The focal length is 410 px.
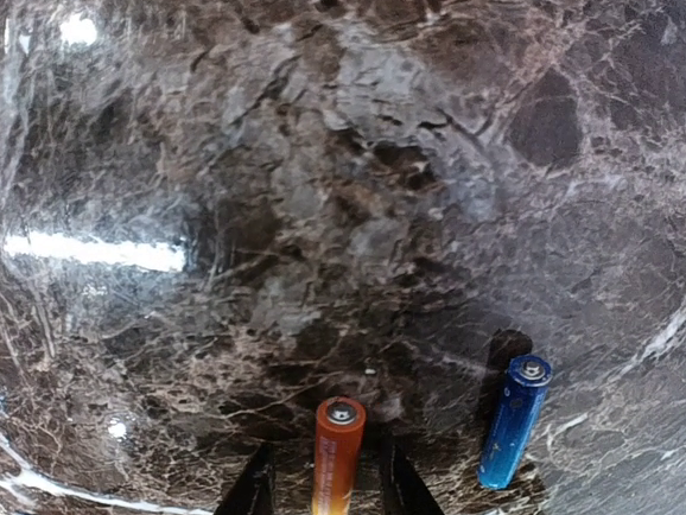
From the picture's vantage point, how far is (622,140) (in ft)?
0.211

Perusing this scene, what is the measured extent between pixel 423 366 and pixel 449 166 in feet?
0.139

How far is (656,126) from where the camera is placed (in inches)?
2.49

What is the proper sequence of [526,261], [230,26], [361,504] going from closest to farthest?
1. [230,26]
2. [526,261]
3. [361,504]

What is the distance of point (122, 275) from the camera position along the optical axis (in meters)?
0.068

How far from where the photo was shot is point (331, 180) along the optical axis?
2.51 inches

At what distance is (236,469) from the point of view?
95 millimetres

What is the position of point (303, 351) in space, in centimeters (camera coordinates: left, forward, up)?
(0.8, 7.9, -1.9)

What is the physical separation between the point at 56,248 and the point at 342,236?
0.178 ft

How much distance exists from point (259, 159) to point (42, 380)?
0.078 meters

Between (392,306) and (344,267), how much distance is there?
0.041 ft

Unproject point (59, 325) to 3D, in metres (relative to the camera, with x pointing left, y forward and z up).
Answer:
(0.060, 0.071, -0.015)

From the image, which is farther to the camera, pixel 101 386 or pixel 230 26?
pixel 101 386

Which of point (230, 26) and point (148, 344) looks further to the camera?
point (148, 344)

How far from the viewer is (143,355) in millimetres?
76

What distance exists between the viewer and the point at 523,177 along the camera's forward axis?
6.6 centimetres

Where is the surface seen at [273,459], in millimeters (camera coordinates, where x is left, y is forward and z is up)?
(16, 88, -48)

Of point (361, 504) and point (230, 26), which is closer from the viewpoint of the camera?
point (230, 26)

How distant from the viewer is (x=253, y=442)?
0.296 ft

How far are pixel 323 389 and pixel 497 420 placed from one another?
0.043m

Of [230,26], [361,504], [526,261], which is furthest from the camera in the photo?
[361,504]

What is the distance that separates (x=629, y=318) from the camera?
0.085 meters
